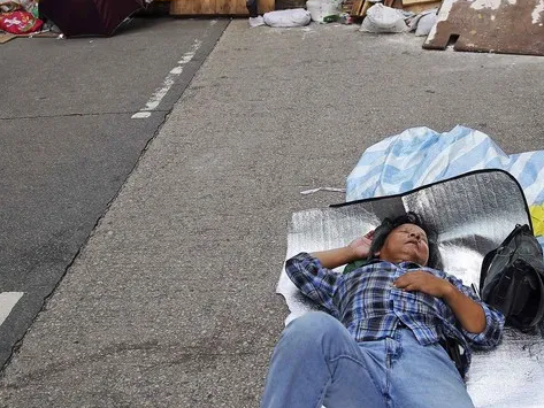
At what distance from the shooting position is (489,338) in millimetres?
2688

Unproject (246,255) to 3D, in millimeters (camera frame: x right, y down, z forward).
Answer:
(-124, 274, 3882)

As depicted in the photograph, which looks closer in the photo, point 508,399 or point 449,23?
point 508,399

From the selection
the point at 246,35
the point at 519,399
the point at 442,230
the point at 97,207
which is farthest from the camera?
the point at 246,35

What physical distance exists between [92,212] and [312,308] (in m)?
1.88

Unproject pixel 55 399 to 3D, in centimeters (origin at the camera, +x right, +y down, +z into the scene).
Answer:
(-83, 76, 298)

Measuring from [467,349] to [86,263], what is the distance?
218 centimetres

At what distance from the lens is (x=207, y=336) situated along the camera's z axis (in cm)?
325

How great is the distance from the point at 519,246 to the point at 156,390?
1.59 meters

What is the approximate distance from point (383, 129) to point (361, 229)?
2.04 metres

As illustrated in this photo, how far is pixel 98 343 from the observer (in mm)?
3294

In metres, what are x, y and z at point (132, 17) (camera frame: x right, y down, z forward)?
(-1.92, -2.63, 10.58)

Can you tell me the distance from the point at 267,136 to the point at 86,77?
2.88 metres

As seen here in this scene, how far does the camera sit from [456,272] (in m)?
3.32

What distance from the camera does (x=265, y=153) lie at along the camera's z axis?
5.24 metres

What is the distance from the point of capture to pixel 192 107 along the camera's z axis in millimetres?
6425

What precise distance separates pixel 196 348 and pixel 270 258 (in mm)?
801

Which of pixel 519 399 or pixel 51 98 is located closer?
pixel 519 399

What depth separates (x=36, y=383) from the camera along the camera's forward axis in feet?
10.1

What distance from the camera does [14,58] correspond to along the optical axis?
882cm

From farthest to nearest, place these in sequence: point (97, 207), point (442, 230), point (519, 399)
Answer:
point (97, 207) > point (442, 230) > point (519, 399)

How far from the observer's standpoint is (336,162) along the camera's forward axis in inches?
194

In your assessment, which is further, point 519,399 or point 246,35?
point 246,35
